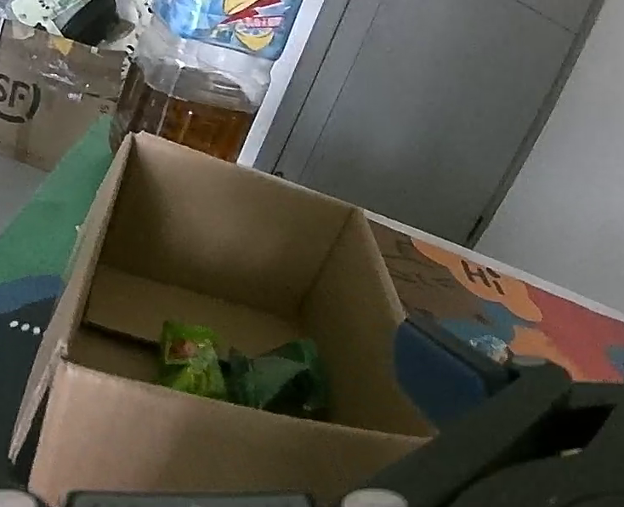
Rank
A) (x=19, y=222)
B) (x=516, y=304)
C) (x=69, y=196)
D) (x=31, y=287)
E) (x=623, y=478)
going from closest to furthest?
(x=623, y=478)
(x=31, y=287)
(x=19, y=222)
(x=69, y=196)
(x=516, y=304)

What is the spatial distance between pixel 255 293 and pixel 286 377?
9.3cm

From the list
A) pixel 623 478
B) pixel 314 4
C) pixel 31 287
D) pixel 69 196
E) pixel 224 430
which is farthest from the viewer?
pixel 314 4

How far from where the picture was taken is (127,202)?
0.376 metres

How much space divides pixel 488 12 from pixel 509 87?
0.873 ft

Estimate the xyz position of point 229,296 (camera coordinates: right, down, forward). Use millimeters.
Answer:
(-55, 29, 421)

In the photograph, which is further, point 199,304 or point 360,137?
point 360,137

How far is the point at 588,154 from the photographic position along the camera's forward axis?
1775 mm

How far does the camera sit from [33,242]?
15.23 inches

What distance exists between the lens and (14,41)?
153.1 cm

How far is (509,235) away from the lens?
82.62 inches

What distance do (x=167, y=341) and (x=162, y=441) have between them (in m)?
0.124

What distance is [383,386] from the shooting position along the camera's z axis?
0.302 meters

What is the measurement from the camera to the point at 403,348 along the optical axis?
0.137 metres

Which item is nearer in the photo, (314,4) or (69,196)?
(69,196)

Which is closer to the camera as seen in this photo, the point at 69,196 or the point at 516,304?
the point at 69,196

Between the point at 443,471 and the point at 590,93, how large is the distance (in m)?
2.035

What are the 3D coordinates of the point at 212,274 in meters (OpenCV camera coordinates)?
(-0.065, 0.014, 0.410)

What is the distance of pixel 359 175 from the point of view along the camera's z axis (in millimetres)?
2166

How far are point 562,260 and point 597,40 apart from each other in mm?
736

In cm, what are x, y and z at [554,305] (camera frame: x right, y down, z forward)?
(28.0, 6.5, 69.0)

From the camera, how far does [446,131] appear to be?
82.45 inches

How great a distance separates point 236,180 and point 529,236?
176.9 centimetres
